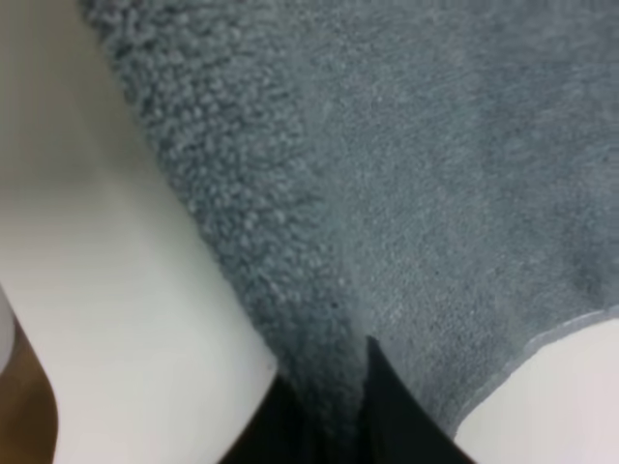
Give me the depth of the point at (163, 208). Tell me briefly. Answer: Approximately 20.7 centimetres.
quick check: the point at (586, 380) or the point at (14, 34) closer to cam? Tell me briefly. Answer: I'd say the point at (14, 34).
What's the depth to the point at (83, 48)? Tell me briefly. Answer: Estimated at 18.8 centimetres.
How far from the camera would you say the point at (253, 437) is? Tell me briefly. Answer: Maybe 8.5 centimetres.
How far is the point at (163, 208) away from the point at (586, 380)? Tell me briefly. Answer: Just about 17.6 centimetres.
Relative to the camera, is the point at (286, 414) nearer than the point at (118, 347)? Answer: Yes
Checking: how far is the point at (14, 34) from the point at (118, 347)? Tell me briefly. Answer: The distance is about 11.4 centimetres.
